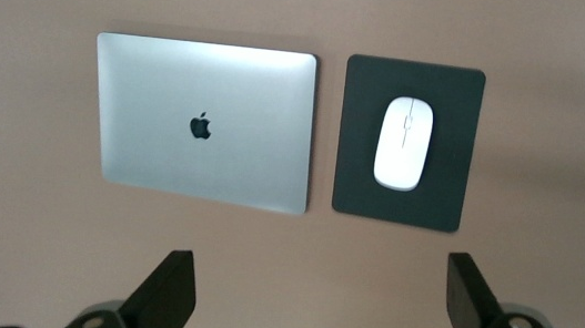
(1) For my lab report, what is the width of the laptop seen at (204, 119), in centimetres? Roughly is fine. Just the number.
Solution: 21
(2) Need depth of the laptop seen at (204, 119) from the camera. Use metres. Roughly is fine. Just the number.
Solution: 0.57
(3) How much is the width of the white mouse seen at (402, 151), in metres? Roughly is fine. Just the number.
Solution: 0.06
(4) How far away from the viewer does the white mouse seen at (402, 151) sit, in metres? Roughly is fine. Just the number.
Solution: 0.51
